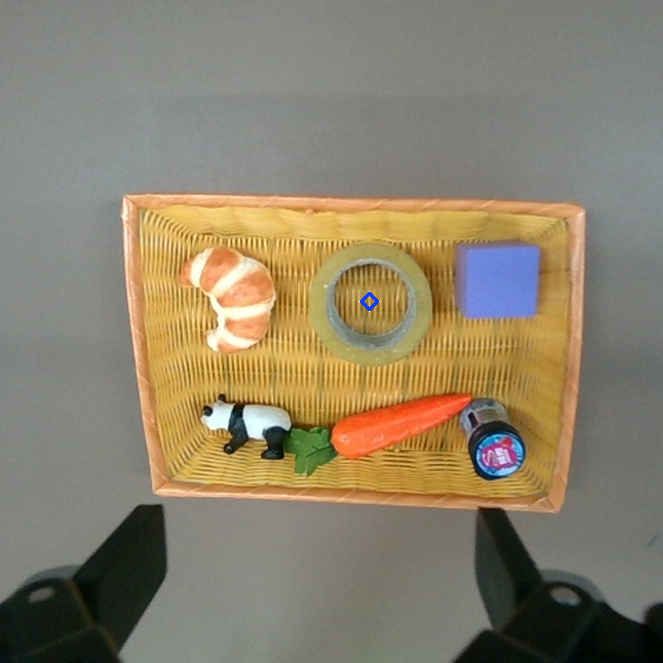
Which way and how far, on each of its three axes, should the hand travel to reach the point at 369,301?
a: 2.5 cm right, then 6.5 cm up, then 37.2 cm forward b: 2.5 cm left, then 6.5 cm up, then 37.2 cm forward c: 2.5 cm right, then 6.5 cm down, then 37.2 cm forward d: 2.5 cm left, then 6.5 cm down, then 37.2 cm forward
a: 2.5 cm right, then 6.5 cm up, then 37.2 cm forward
